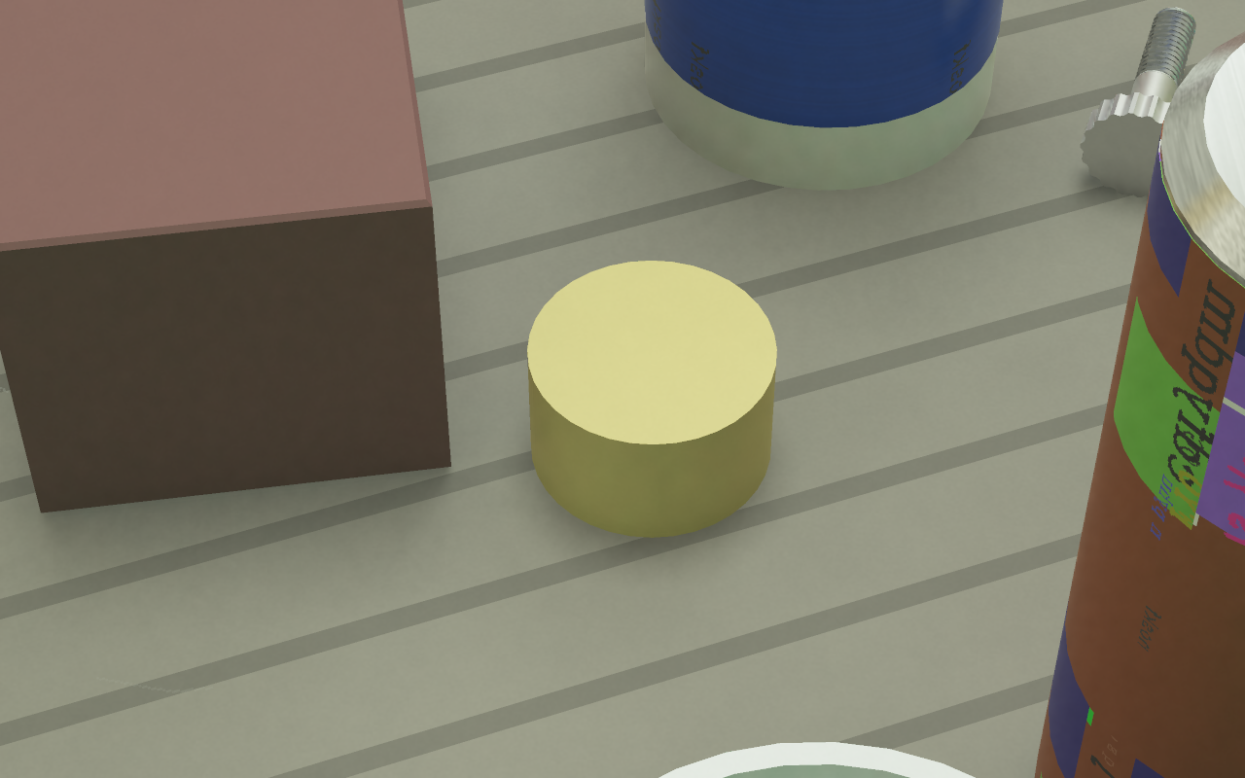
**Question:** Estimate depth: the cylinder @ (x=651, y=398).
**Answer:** 16.6 inches

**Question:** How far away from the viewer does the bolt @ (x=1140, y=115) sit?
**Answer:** 18.5 inches

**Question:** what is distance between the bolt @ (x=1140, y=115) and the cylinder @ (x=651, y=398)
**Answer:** 4.3 inches

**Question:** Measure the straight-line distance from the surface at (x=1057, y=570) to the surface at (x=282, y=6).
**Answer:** 5.8 inches

